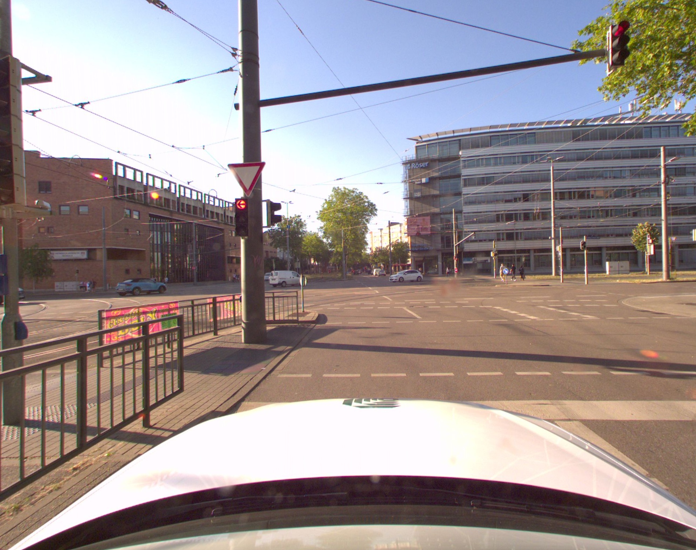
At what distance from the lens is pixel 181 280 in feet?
223

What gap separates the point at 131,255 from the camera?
61771 mm

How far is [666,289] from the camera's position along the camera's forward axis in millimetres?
18478

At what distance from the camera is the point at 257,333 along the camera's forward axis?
771 cm

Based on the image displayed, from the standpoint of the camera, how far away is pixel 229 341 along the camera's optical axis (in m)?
7.77

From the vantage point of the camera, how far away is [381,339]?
7624mm

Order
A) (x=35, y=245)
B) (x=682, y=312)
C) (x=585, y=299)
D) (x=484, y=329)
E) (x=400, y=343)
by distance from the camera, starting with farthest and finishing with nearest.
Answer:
(x=35, y=245) → (x=585, y=299) → (x=682, y=312) → (x=484, y=329) → (x=400, y=343)

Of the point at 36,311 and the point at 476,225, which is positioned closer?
the point at 36,311

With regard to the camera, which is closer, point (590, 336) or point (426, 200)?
point (590, 336)

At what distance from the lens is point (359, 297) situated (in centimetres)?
2023

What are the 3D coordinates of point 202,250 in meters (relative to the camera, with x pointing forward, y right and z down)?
(72.97, -30.06, -5.11)

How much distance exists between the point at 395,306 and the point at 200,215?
73.8m

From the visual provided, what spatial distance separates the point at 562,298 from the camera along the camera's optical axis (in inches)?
621

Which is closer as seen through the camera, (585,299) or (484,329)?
(484,329)

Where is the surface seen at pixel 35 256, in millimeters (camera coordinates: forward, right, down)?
(48955, -42410, -2469)

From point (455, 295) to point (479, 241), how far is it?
144 ft

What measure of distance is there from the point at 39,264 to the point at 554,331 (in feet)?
204

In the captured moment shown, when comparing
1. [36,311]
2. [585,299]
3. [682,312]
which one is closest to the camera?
[682,312]

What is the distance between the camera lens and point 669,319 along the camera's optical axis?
917 cm

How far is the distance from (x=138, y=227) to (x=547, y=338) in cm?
6747

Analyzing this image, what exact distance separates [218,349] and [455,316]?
722 cm

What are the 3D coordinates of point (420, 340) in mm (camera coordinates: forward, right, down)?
(7372, 1586, 1400)

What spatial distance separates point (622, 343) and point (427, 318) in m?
5.05
